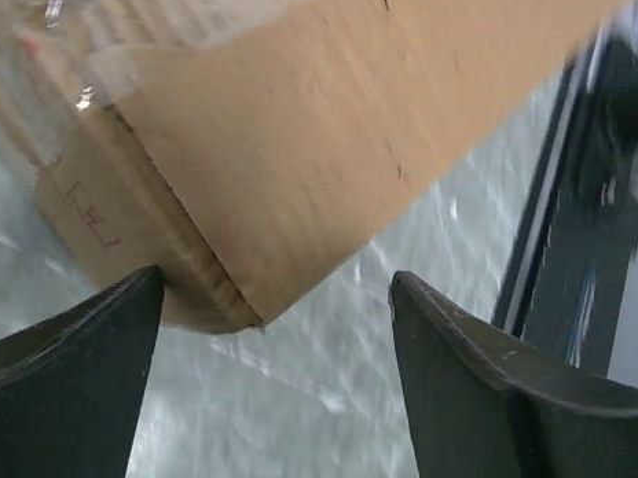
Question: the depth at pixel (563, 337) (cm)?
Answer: 48.5 cm

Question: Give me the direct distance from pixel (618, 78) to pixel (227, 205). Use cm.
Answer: 55.9 cm

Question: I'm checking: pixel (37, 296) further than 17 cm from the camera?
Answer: Yes

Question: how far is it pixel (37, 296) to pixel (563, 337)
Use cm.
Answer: 42.2 cm

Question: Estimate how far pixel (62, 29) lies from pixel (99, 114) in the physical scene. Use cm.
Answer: 2.2 cm

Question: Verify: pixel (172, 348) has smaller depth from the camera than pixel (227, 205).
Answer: No

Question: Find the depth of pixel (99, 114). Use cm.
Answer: 12.6 cm

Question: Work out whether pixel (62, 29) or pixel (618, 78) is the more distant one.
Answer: Pixel (618, 78)

